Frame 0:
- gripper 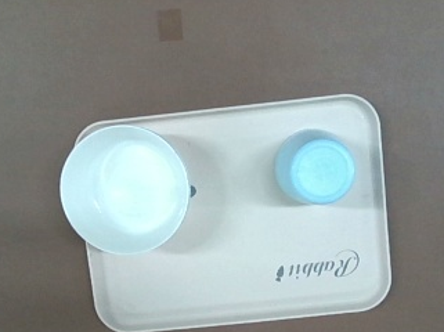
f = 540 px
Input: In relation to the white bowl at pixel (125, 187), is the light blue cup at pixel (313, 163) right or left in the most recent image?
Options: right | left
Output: right
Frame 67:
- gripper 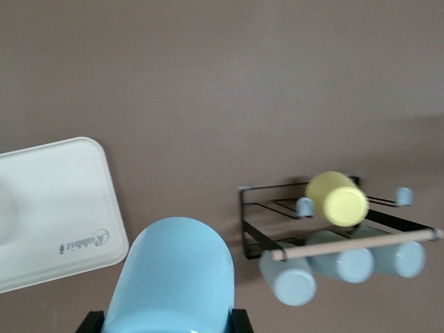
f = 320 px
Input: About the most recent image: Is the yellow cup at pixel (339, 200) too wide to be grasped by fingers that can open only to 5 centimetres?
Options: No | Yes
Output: Yes
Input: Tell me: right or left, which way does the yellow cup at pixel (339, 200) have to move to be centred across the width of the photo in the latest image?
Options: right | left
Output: left
